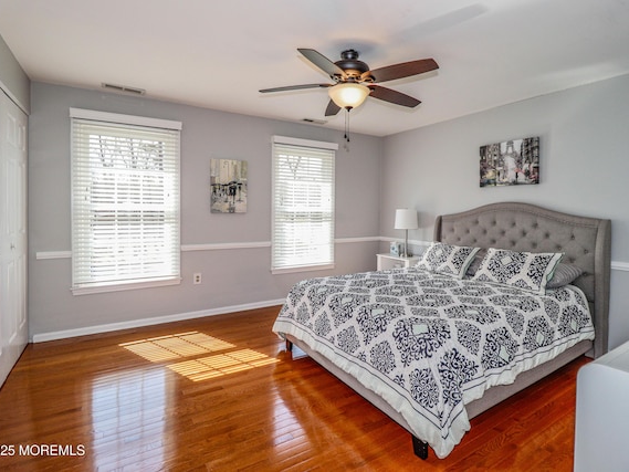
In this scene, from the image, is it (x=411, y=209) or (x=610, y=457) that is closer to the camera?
(x=610, y=457)

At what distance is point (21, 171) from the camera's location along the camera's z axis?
3199mm

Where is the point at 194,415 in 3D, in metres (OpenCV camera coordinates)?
(-0.77, 1.15, 2.30)

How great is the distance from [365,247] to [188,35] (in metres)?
3.86

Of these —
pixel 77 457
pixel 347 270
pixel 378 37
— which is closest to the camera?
pixel 77 457

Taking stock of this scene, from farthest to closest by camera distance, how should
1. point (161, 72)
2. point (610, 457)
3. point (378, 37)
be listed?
point (161, 72), point (378, 37), point (610, 457)

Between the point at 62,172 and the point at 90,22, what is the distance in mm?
1764

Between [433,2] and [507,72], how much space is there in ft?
4.47

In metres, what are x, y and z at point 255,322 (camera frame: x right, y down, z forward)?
(-0.68, 1.01, 4.17)

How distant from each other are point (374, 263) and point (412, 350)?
3.80 m

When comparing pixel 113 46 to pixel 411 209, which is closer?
pixel 113 46

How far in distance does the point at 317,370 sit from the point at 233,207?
2.38m

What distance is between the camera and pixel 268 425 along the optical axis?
2.19 metres

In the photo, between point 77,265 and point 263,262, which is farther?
point 263,262

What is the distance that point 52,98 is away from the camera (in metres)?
3.53

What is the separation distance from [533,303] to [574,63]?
1960 mm

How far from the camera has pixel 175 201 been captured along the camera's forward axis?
4130 mm

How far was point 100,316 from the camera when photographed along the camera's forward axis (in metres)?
3.85

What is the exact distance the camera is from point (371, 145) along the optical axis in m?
5.51

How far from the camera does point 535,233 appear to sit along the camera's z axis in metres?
3.49

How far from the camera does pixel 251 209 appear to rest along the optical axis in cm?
463

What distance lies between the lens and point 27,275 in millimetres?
3445

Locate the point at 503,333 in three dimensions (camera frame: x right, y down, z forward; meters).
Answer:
(1.20, 0.62, 2.19)
